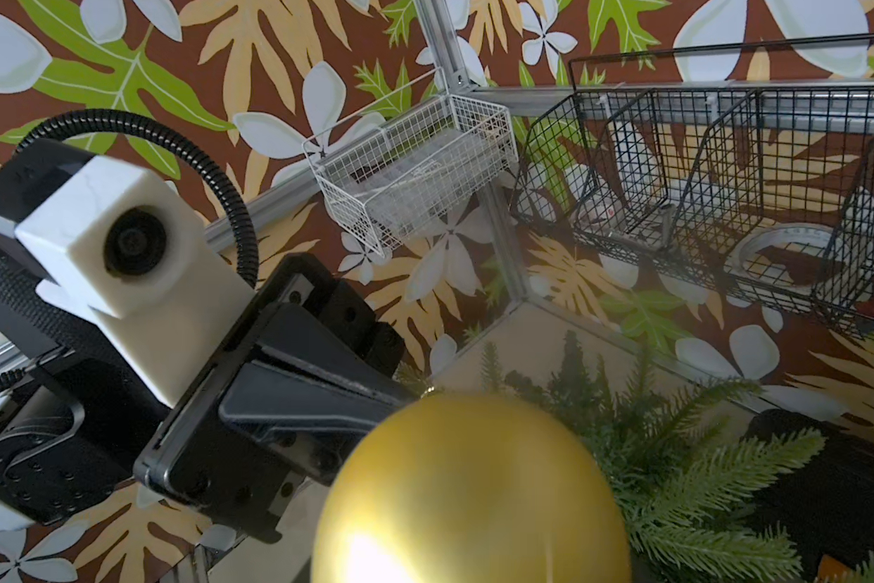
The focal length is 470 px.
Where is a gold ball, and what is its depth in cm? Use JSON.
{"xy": [469, 552], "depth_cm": 6.8}
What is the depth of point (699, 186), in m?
0.549
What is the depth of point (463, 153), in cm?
66.3
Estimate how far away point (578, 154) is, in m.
0.676
